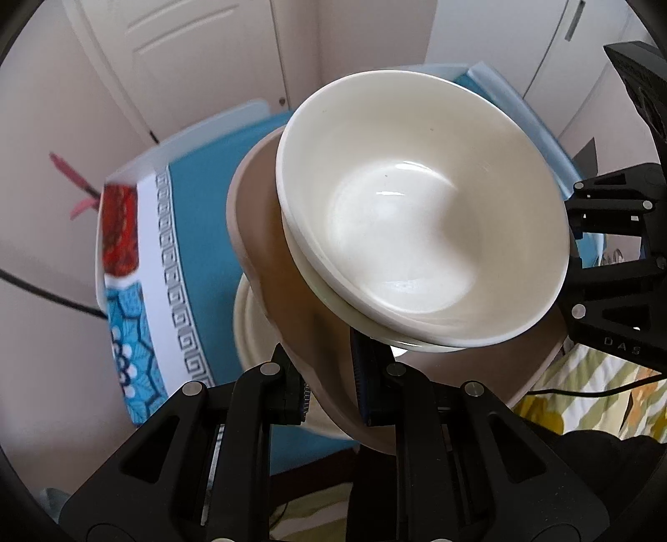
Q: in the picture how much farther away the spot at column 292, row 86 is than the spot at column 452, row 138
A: 1.057 m
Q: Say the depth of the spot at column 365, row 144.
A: 0.115 m
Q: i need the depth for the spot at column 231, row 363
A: 0.237 m
